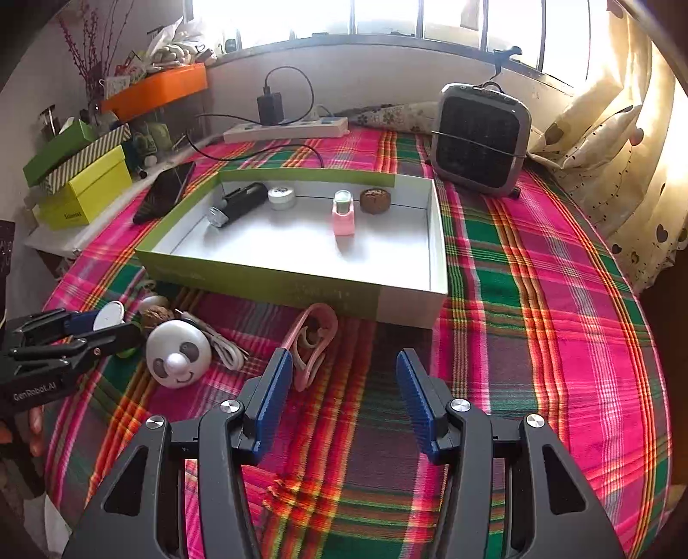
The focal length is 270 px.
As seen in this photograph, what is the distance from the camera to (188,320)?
0.15 metres

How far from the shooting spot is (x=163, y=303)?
16.4 cm

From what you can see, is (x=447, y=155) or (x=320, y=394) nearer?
(x=320, y=394)

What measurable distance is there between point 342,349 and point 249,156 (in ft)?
1.25

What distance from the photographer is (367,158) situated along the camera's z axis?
0.35 metres

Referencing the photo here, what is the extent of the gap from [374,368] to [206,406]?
0.10 m

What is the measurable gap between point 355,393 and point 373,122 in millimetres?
520

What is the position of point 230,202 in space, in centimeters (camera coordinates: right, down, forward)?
(-11.2, -8.7, 24.1)

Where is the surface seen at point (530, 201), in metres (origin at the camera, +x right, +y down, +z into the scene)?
(0.265, -0.122, 0.288)

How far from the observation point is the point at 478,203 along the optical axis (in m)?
0.27

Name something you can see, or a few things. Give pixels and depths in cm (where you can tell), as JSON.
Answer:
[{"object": "pink looped clip", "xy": [311, 344], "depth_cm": 14.8}, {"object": "small grey heater", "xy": [480, 137], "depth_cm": 23.7}, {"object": "green box", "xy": [267, 285], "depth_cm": 16.4}, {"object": "walnut", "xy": [375, 199], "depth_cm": 23.1}, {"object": "white panda toy", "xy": [178, 354], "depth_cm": 13.1}, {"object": "white cable", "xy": [224, 344]}]

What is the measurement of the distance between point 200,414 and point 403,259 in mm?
183

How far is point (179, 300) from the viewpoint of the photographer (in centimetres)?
18.6

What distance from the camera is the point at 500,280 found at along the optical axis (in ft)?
0.63

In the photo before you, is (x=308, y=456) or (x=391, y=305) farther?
(x=391, y=305)

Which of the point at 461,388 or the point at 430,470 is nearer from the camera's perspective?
the point at 430,470

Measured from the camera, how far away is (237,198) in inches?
9.60

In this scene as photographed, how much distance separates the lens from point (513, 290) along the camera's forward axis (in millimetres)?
183
